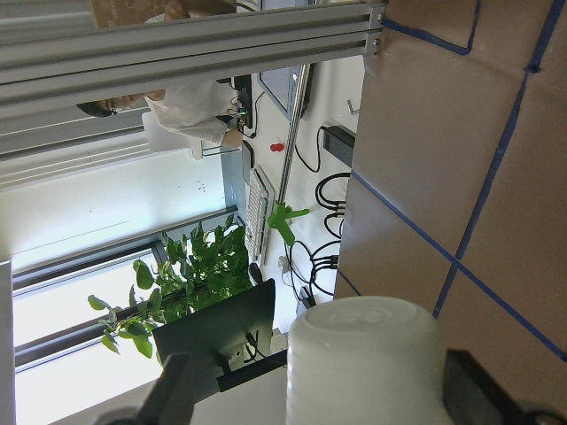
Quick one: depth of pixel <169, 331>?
37.7 inches.
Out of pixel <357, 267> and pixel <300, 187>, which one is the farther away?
Pixel <300, 187>.
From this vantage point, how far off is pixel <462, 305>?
21.7 inches.
